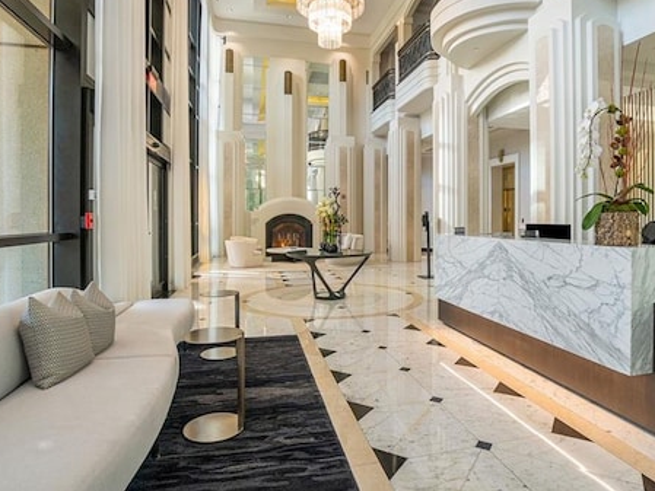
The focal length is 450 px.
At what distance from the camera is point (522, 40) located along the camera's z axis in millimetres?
5972

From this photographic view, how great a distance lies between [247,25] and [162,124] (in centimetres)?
733

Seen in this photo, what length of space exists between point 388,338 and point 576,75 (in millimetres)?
3752

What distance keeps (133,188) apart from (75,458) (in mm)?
3427

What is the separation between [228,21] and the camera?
1271 centimetres

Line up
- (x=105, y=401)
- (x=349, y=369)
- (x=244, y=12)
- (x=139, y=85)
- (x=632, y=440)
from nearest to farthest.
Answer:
(x=105, y=401) < (x=632, y=440) < (x=349, y=369) < (x=139, y=85) < (x=244, y=12)

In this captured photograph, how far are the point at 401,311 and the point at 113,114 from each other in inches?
156

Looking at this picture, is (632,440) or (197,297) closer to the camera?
(632,440)

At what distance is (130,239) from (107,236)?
8.5 inches

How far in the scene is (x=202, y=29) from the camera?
11.1 metres

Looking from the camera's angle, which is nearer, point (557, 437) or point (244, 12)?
point (557, 437)

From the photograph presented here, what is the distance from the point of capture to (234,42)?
1281 cm

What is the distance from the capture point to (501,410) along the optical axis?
2.86 m

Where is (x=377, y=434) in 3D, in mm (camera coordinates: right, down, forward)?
(299, 1091, 2623)

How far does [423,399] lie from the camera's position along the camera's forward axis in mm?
3088

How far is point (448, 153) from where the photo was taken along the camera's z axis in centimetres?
830

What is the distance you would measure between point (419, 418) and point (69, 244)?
328 cm

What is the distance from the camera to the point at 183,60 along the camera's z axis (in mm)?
7667

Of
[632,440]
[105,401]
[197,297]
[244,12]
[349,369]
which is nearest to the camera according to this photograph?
[105,401]

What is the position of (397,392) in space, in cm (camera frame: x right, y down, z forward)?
(52, 106, 324)

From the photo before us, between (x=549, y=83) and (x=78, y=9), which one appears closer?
(x=78, y=9)

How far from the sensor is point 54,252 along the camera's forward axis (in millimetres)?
4140

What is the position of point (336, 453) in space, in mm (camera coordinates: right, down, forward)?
(59, 1094, 2422)
